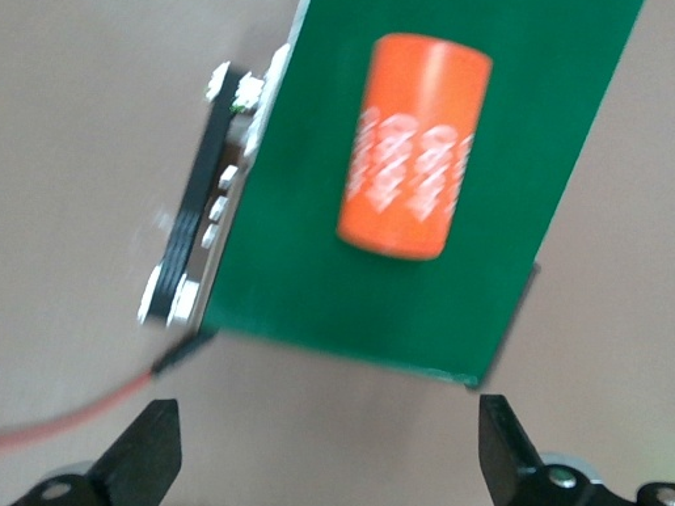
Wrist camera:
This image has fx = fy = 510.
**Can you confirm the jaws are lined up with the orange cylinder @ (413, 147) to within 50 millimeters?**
No

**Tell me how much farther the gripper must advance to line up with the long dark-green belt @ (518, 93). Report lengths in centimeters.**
7.8 centimeters

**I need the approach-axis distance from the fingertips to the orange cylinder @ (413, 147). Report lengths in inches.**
2.0 inches

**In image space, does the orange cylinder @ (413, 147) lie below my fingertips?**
No

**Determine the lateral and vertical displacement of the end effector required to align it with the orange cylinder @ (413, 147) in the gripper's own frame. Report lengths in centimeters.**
3.0 centimeters right / 8.6 centimeters up

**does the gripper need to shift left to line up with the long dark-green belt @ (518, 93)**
No

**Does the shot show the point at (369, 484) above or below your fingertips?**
Below

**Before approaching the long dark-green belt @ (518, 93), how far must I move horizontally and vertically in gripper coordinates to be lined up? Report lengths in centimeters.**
8.1 centimeters right / 11.2 centimeters up

